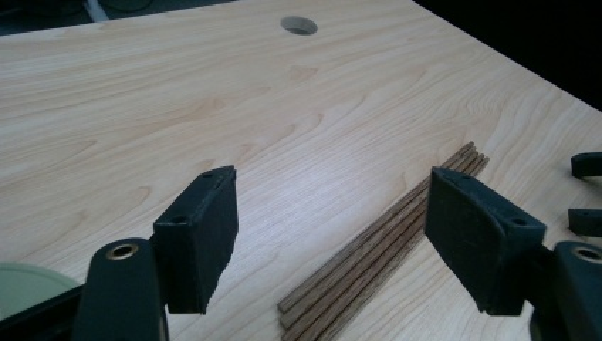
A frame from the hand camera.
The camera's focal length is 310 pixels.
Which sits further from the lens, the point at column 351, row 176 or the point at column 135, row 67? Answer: the point at column 135, row 67
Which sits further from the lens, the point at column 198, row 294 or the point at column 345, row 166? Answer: the point at column 345, row 166
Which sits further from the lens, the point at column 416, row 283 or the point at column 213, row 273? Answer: the point at column 416, row 283
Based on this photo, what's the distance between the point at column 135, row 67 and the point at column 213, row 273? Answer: 29.3 cm
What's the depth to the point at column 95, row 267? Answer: 6.1 cm
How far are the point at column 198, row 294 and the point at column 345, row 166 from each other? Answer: 20.6 cm
